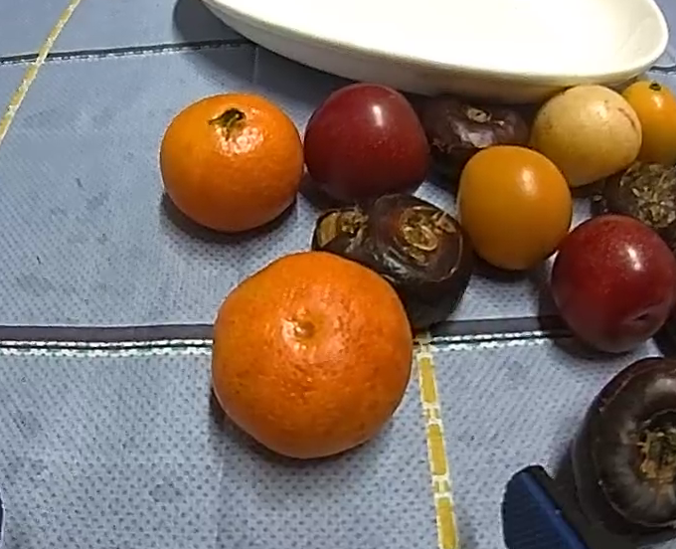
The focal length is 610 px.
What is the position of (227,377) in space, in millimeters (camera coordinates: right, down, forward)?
(-24, 22, 129)

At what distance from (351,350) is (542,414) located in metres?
0.068

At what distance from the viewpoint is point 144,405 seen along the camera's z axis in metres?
0.152

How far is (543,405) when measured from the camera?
0.162 meters

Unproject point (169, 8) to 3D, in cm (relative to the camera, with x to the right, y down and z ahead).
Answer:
(-8.7, -14.6, 30.2)

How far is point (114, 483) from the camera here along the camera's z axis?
5.40 inches

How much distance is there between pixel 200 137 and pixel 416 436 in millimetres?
102

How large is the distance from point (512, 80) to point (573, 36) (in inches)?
5.20

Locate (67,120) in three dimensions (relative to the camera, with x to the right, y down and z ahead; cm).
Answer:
(-11.1, -6.6, 23.2)

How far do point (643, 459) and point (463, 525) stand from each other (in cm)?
4.7

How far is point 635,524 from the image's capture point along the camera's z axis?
0.407 ft

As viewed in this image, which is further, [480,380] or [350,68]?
[350,68]

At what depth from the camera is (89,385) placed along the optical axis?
15.5cm

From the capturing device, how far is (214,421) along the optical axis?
0.496 ft

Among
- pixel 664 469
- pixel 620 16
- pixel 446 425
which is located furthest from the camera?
pixel 620 16

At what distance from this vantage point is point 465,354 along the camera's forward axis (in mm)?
171

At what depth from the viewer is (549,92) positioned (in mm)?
216

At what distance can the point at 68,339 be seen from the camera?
16.4 cm

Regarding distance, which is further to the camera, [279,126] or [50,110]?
[50,110]

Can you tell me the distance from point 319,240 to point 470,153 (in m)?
0.069

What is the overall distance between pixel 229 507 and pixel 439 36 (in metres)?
0.240

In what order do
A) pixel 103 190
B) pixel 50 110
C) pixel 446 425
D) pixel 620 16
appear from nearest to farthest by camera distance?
pixel 446 425
pixel 103 190
pixel 50 110
pixel 620 16

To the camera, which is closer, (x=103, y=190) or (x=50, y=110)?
(x=103, y=190)
